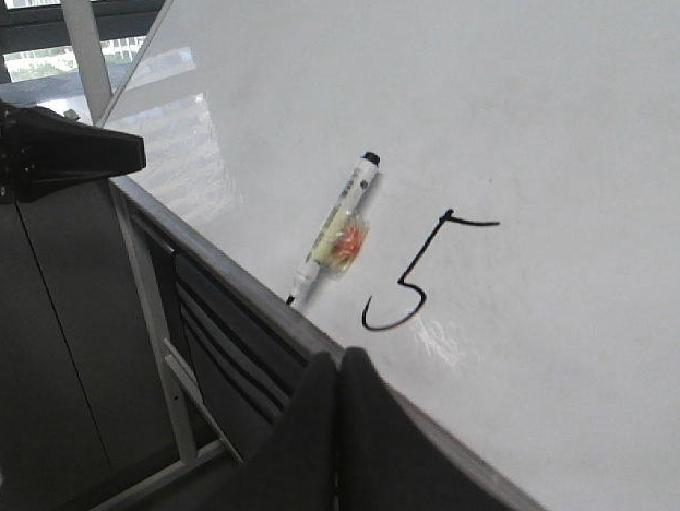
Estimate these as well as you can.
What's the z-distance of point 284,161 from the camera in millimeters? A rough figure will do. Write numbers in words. Four hundred ninety-five millimetres
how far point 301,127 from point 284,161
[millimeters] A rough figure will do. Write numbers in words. Thirty-five millimetres
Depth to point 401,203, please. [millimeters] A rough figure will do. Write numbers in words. Three hundred ninety millimetres
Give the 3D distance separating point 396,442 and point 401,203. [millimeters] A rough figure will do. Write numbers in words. Three hundred twenty-one millimetres
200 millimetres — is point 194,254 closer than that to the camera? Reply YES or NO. NO
